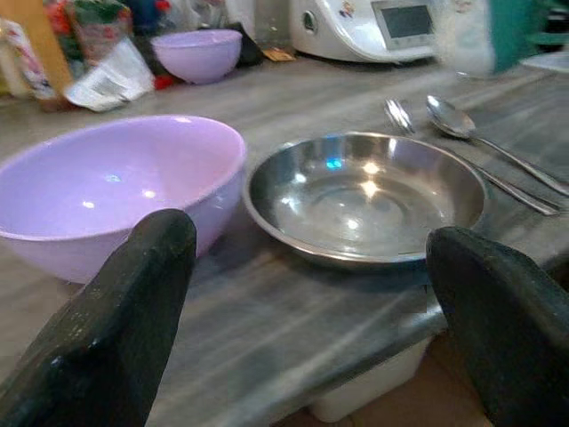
> Give me the direct distance from the spot at (278, 192) to the spot at (531, 232). Use cm. No need to be exact.
~17 centimetres
> Let me know the depth of the spot at (108, 267). Use cm. No need to be exact.
~7 centimetres
> Work out how far the spot at (76, 51) is from the camera's viewpoint. Use cm. No need to be exact.
~53 centimetres
> How much larger is the depth of the spot at (278, 192) than that of the spot at (35, 255) (cm)? No need to be exact.
~10 centimetres
> What's the camera's distance to the spot at (508, 394) (cm)? No need to be exact.
~7 centimetres
